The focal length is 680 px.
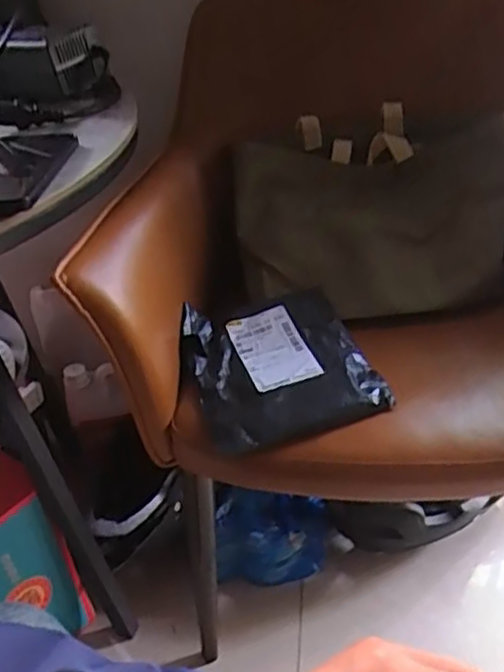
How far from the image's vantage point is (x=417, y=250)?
0.856 m

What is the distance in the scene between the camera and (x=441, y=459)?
2.151ft

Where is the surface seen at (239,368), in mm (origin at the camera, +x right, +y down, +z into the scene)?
(-13, 36, 750)

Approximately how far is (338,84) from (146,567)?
727 mm

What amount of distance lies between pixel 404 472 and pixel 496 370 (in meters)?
0.182

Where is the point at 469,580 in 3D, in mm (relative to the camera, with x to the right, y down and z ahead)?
(326, 367, 992)

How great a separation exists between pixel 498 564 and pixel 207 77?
79.2cm

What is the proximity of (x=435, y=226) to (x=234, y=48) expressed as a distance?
322mm

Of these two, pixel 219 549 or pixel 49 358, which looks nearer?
pixel 219 549

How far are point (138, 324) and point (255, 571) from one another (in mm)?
502

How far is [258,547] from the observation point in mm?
997

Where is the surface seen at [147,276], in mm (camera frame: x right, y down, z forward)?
(-114, -65, 756)

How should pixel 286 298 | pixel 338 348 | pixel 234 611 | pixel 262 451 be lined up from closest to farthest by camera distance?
pixel 262 451 < pixel 338 348 < pixel 286 298 < pixel 234 611

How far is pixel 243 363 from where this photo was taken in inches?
29.49

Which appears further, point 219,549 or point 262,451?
point 219,549

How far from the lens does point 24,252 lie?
40.86 inches

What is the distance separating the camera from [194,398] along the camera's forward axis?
0.720 m

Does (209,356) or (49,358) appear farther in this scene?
(49,358)

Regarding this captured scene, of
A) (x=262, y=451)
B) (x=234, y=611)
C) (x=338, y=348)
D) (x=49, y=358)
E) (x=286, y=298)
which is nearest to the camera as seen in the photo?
(x=262, y=451)

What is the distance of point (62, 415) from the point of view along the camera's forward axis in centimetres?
138.6

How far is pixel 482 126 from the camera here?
825 millimetres

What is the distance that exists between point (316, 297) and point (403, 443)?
0.744 ft

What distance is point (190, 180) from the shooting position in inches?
33.32
